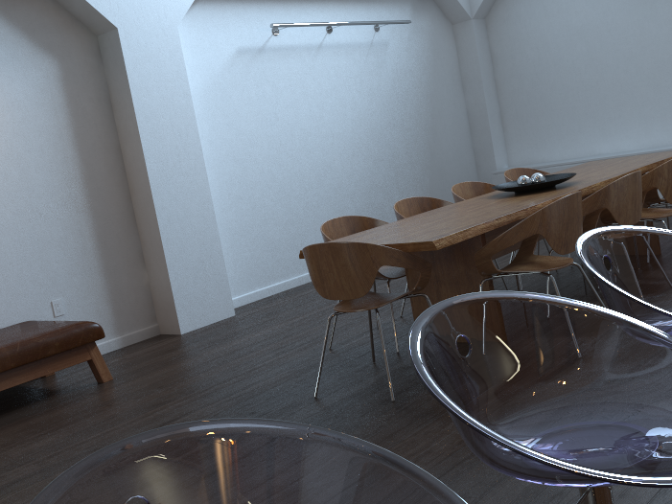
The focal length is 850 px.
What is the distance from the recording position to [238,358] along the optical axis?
19.2 ft

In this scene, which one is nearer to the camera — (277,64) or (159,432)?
(159,432)

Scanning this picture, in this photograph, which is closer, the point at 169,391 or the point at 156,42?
the point at 169,391

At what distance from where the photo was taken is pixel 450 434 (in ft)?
12.1

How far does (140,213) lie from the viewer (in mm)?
7120

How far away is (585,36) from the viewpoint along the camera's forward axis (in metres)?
9.91

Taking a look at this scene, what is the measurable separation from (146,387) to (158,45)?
3.03 m

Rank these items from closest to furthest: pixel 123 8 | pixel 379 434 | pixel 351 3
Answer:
pixel 379 434 → pixel 123 8 → pixel 351 3

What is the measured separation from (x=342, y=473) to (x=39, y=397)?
17.1ft

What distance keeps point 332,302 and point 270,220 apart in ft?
4.55

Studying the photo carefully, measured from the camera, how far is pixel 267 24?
27.5ft

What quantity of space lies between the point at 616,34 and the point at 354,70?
3084mm

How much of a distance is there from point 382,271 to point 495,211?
2.92 feet

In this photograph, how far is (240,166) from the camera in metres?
8.05

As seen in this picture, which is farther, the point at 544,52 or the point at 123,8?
the point at 544,52

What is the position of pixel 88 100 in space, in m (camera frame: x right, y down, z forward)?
(-2.01, -1.23, 6.91)

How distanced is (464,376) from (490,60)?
32.4 ft

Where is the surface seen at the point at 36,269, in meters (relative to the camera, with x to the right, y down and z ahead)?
(-2.28, 0.13, 6.53)

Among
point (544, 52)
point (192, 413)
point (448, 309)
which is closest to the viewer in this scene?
point (448, 309)

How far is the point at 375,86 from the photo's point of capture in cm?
955

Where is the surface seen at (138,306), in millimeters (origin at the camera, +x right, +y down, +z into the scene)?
(-1654, 453, 7165)

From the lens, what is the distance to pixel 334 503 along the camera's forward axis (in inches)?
41.9

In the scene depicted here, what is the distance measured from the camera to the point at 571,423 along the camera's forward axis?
1417 millimetres
